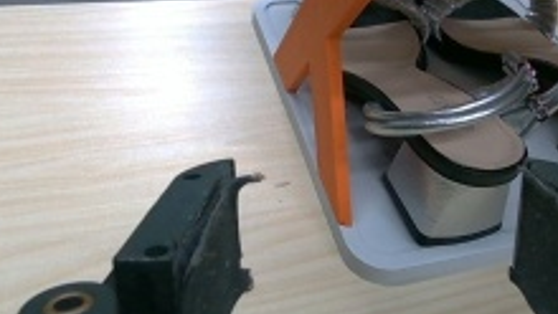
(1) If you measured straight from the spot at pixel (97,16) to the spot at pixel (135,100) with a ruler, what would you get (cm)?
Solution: 10.5 centimeters.
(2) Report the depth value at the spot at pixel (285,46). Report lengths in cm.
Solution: 33.4 centimeters.
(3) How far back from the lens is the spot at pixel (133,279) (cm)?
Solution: 7.3 centimeters.
